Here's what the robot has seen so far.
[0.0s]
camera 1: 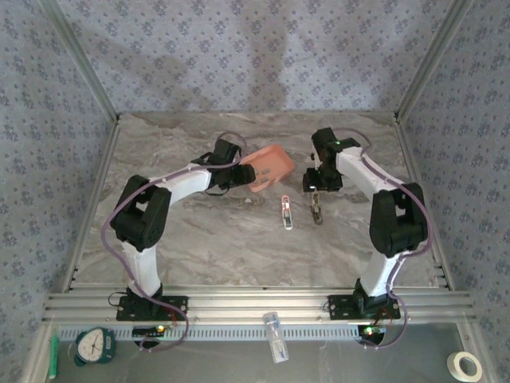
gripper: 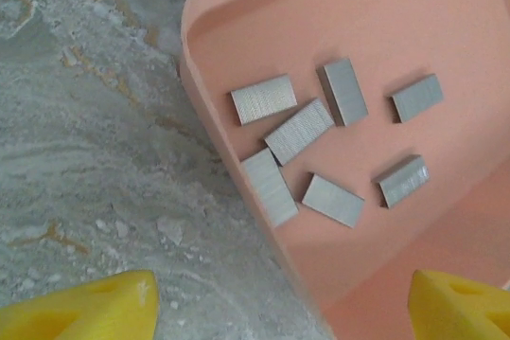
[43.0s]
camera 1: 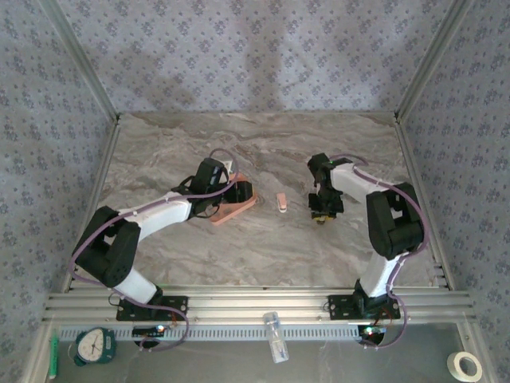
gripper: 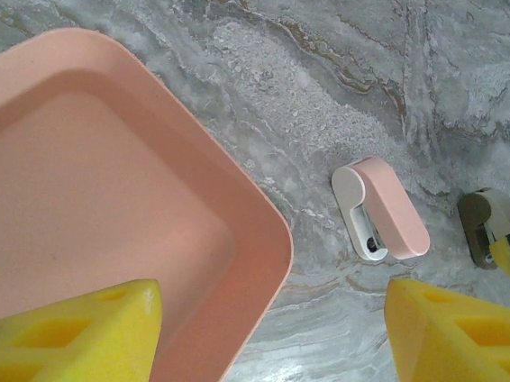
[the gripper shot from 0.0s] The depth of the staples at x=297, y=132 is 13.7 cm.
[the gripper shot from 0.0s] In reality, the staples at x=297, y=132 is 1.2 cm wide.
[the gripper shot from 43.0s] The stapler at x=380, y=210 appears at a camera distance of 20.8 cm.
